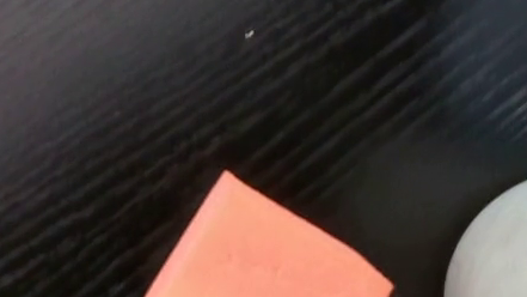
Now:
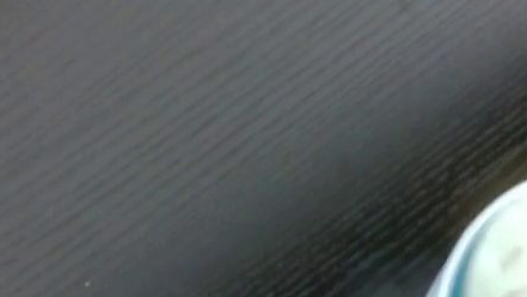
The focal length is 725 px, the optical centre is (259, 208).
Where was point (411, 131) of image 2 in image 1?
out of view
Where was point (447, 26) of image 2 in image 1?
out of view
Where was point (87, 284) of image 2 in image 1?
out of view
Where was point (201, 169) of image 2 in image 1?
out of view
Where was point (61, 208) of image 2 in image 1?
out of view
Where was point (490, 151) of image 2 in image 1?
out of view
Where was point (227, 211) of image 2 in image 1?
out of view
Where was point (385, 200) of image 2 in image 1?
out of view
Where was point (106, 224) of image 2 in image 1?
out of view
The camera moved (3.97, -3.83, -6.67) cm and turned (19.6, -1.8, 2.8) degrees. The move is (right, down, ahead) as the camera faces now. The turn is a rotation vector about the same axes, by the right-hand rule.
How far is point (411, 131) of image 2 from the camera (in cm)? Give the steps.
In image 1: out of view, so can't triangulate
Depth by eye ≈ 27.5 cm
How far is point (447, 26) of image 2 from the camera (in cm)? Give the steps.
In image 1: out of view, so can't triangulate
Depth by eye ≈ 28.7 cm
